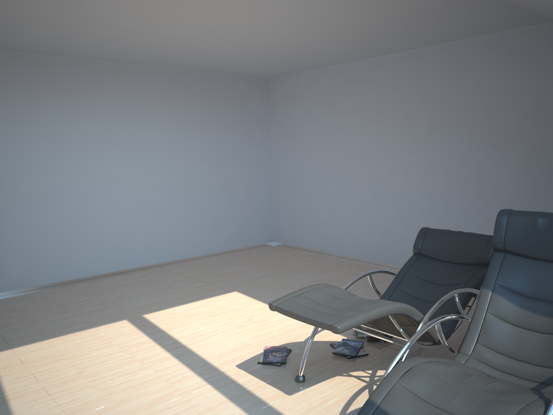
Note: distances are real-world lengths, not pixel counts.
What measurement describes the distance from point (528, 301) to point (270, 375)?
1.86m

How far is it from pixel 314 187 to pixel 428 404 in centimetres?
568

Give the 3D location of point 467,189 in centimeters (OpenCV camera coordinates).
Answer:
(232, -22, 581)

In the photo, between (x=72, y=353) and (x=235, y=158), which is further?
(x=235, y=158)

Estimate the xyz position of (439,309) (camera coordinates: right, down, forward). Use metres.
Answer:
(1.24, 0.77, 3.63)

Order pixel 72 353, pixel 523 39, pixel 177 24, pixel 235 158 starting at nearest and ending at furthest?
1. pixel 72 353
2. pixel 177 24
3. pixel 523 39
4. pixel 235 158

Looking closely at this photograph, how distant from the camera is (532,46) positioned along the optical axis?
512 cm

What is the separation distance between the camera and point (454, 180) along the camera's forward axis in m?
5.94

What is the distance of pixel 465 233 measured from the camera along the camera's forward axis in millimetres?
4064

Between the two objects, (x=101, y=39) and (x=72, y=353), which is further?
(x=101, y=39)

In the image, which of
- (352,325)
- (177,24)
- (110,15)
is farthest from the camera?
(177,24)

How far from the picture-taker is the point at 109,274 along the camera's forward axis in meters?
6.72

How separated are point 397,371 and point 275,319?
244 centimetres

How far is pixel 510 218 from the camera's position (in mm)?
3131

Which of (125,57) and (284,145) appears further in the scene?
(284,145)

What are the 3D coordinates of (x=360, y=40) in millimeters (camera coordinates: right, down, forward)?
(986, -1956, 5623)

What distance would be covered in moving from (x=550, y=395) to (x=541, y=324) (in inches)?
20.7

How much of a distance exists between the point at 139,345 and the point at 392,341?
228cm

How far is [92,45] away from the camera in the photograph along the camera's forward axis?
554cm

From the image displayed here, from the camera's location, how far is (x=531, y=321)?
111 inches

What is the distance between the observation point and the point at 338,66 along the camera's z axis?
23.5ft

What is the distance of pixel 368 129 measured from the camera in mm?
6861

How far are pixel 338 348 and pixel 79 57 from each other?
487 centimetres
